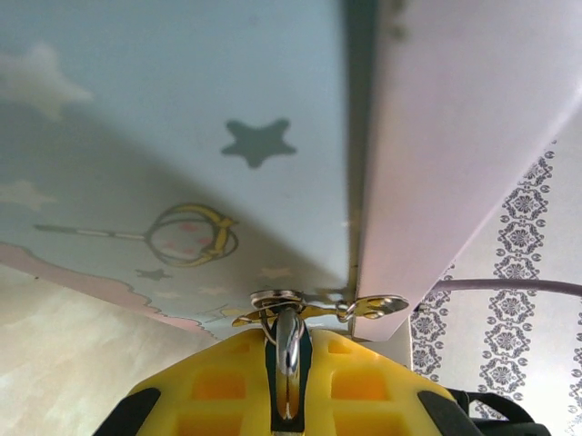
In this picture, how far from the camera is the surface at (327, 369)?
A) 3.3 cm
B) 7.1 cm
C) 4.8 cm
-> B) 7.1 cm
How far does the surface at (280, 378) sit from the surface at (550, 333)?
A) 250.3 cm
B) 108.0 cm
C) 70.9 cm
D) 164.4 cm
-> C) 70.9 cm
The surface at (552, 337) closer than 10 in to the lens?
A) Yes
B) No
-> B) No
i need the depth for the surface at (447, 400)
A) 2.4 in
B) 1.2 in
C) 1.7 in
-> A) 2.4 in
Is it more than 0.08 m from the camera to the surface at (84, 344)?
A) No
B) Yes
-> B) Yes
